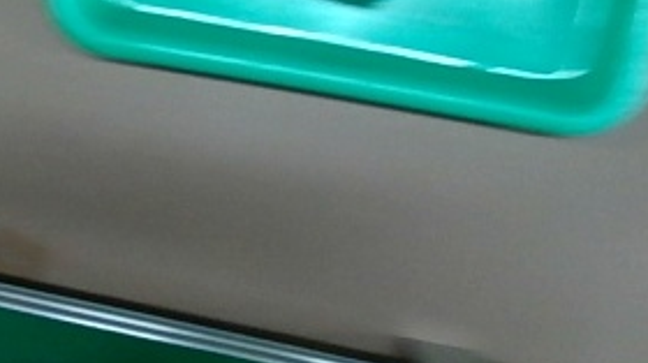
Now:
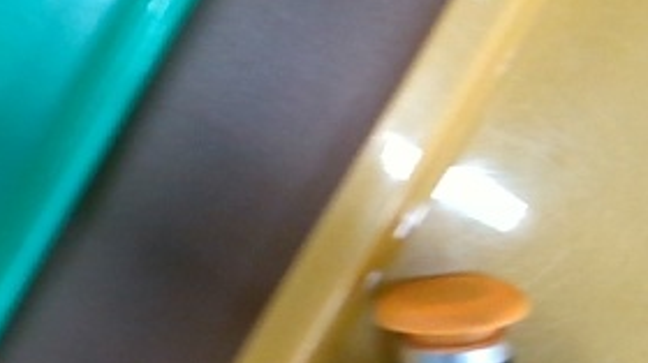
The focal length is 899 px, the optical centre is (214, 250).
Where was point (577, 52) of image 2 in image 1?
out of view
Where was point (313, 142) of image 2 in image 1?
out of view
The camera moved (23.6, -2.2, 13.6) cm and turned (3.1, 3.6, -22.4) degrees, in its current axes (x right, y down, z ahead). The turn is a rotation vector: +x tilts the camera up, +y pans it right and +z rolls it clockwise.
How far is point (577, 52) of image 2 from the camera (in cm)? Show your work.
In image 1: out of view, so can't triangulate
Estimated depth ≈ 23.9 cm
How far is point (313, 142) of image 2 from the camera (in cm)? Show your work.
In image 1: out of view, so can't triangulate
Estimated depth ≈ 24.7 cm
